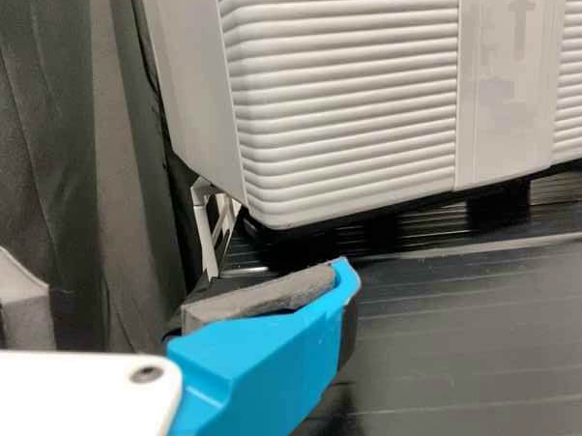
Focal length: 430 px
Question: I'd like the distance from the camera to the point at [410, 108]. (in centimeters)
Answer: around 21.1 cm

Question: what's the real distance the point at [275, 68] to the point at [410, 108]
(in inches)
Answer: around 2.8 in

